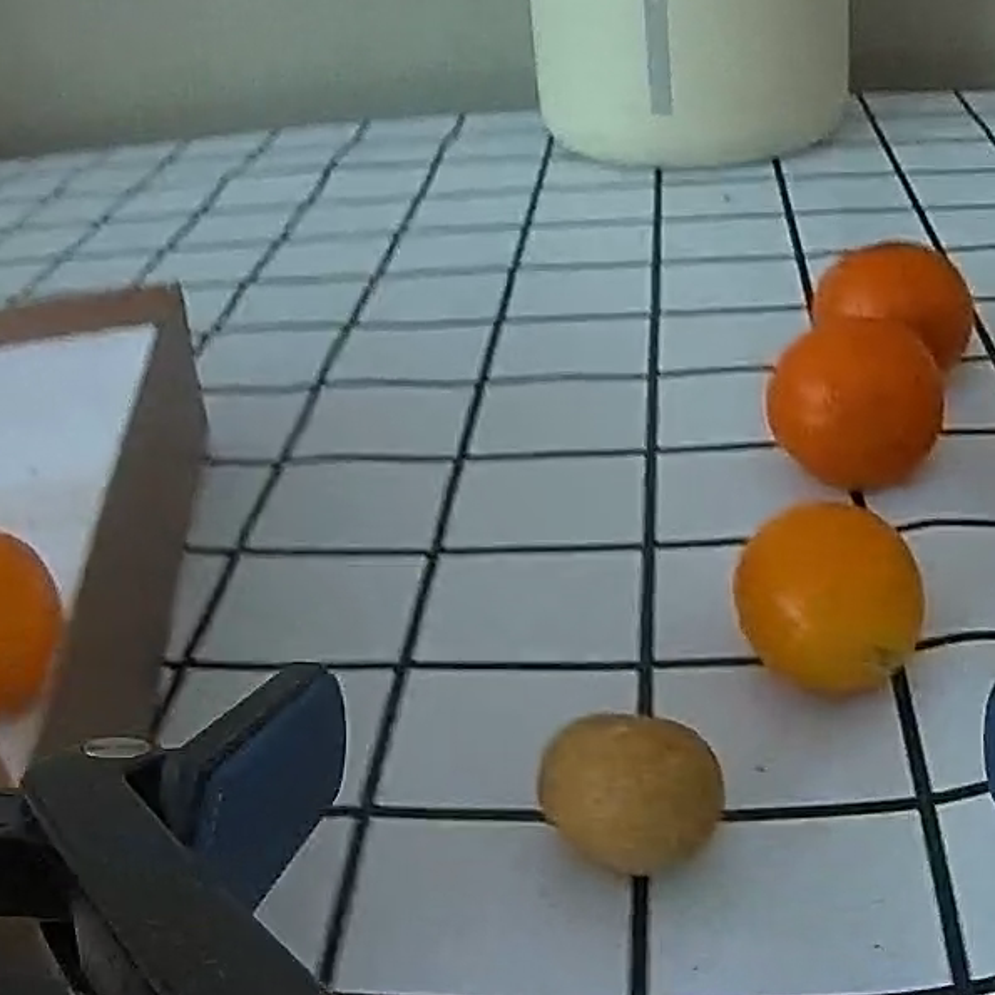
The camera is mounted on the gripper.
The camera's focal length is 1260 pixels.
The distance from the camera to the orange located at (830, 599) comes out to 0.214 metres.
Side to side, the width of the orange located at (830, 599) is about 0.035 metres.
